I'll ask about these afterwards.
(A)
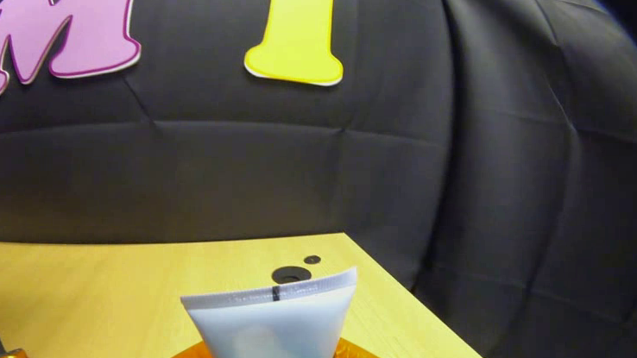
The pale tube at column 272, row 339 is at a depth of 2.7 inches.
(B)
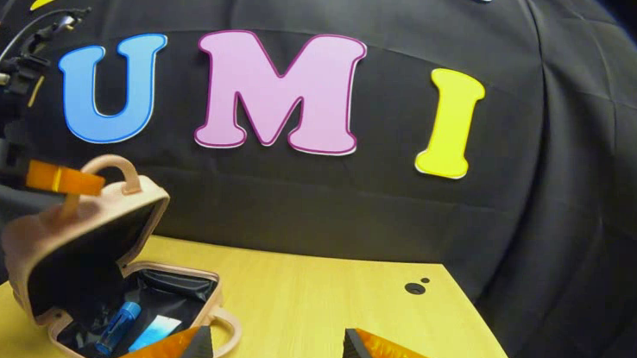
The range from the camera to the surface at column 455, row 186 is 26.5 inches.
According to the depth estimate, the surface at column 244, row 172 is 24.8 inches from the camera.
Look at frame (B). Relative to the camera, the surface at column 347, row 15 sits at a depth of 20.9 inches.
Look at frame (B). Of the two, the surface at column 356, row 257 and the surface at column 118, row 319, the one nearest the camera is the surface at column 118, row 319.
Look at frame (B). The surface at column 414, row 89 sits 23.2 inches from the camera.
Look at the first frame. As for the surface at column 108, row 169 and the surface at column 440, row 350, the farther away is the surface at column 108, row 169.
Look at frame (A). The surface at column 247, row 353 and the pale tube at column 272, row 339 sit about 0.4 inches from each other.
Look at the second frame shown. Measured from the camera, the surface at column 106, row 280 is 15.0 inches away.
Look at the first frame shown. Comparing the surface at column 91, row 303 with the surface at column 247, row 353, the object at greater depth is the surface at column 91, row 303.
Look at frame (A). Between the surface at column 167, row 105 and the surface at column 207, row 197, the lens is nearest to the surface at column 167, row 105.
